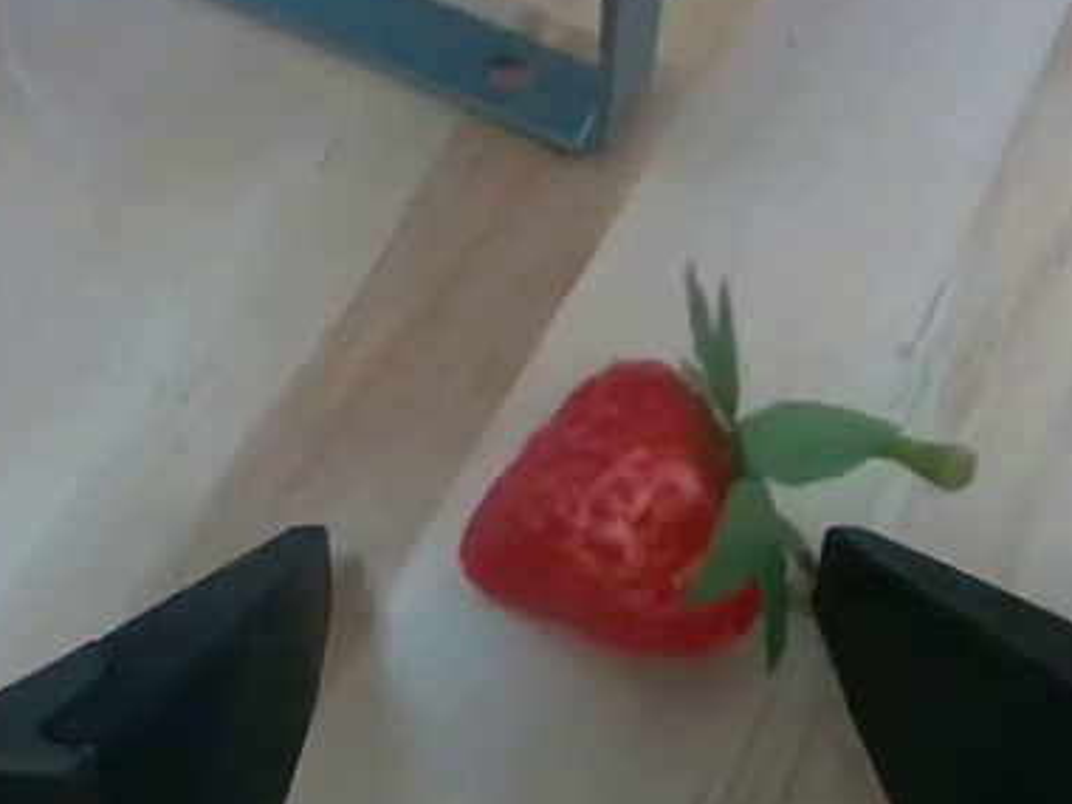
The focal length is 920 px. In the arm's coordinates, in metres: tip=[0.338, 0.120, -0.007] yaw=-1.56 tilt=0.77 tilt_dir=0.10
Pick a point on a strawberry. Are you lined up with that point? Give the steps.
Strawberry: at (624, 512)
Spot straight below the gripper: (595, 566)
Offset right in the image ≈ 0.003 m
Offset up in the image ≈ -0.001 m
Image right, in the arm's axes = (cos(yaw), sin(yaw)) = (cos(-1.56), sin(-1.56)) = (0.011, -1.000)
Image up, in the arm's axes = (-sin(yaw), cos(yaw)) = (1.000, 0.011)
Move = offset right * image right + offset up * image up = 0.003 * (0.011, -1.000) + (-0.001) * (1.000, 0.011) = (-0.001, -0.003) m
New position = tip + move = (0.338, 0.120) + (-0.001, -0.003) = (0.337, 0.117) m
Distance to move = sqrt((-0.001)^2 + (-0.003)^2) = 0.003 m
Lined up (within 0.02 m)? 0.003 < 0.02, so yes
